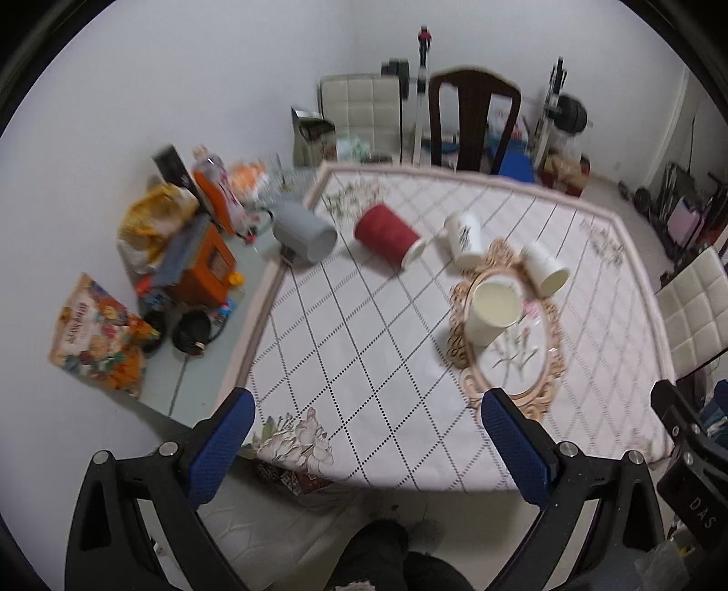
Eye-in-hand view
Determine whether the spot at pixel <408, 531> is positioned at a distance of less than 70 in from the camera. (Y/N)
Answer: Y
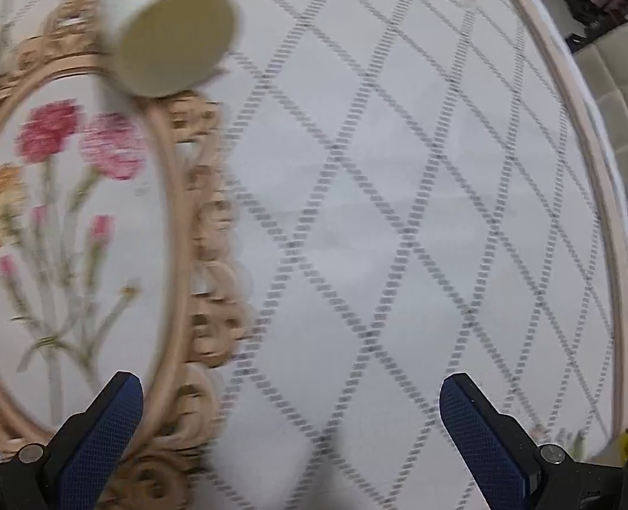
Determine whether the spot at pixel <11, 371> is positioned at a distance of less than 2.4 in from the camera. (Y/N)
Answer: N
